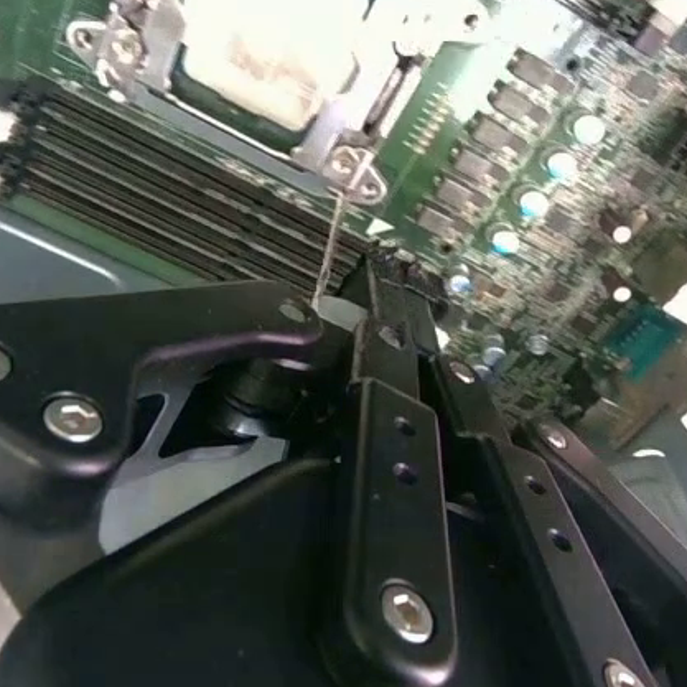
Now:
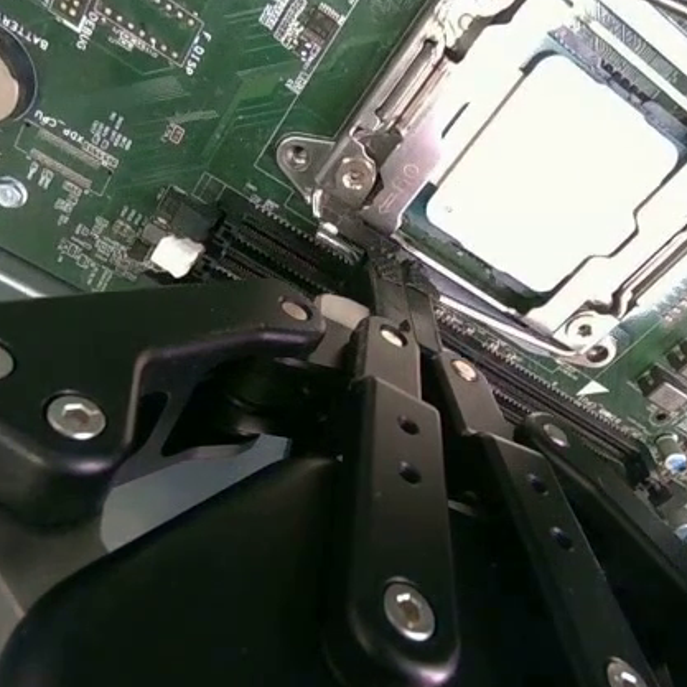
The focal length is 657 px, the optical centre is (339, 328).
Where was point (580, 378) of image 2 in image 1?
[365, 217]
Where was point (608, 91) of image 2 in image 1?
out of view
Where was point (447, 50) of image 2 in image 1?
out of view
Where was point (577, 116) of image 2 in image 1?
out of view
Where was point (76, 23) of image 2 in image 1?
out of view
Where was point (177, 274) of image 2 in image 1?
out of view
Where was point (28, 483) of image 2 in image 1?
on the gripper
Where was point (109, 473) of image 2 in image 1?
on the gripper
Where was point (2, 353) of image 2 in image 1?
on the gripper
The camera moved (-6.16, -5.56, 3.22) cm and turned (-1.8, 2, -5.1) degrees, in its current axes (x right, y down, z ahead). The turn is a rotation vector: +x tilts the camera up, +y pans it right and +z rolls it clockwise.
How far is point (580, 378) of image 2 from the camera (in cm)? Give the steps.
Same point in image 1: (365, 217)
Lens distortion: small
Corrected for the turn = (365, 217) rotated by (1.8, -2, 5.1) degrees = (353, 198)
Shift in x = 353 - 580 = -227 px
Pixels from centre = 353 - 339 = 14 px
Depth = (focal length * move right - pixels from centre * move ahead) / shift = (657 * (-6.16) - 14 * 3.22) / (-227) = (-4047.12 - 45.08) / (-227) = -4092.2 / (-227) = 18.0 cm
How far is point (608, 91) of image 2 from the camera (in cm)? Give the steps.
Same point in image 1: out of view, so can't triangulate
Depth ≈ 12.9 cm
